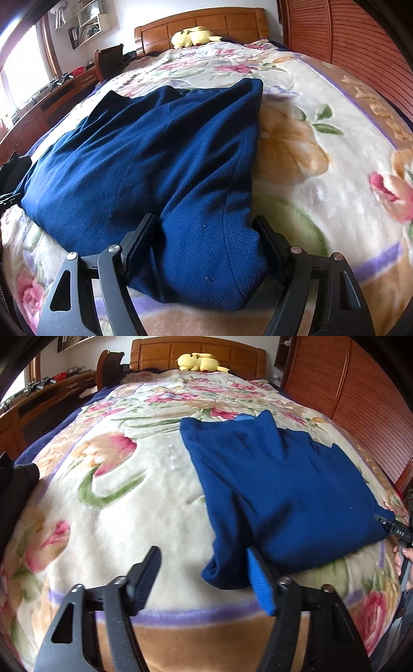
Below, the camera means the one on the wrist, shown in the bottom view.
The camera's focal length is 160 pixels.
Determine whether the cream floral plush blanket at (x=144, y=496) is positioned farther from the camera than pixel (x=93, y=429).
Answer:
Nope
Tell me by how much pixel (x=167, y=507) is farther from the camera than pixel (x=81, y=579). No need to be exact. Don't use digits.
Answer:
Sixty-one millimetres
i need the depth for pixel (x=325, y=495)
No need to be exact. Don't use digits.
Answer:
One hundred fifty-five millimetres
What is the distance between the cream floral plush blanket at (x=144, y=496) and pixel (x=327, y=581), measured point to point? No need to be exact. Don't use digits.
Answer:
Two hundred eighteen millimetres
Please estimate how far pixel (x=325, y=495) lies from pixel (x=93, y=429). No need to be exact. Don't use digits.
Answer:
Four hundred sixty-four millimetres
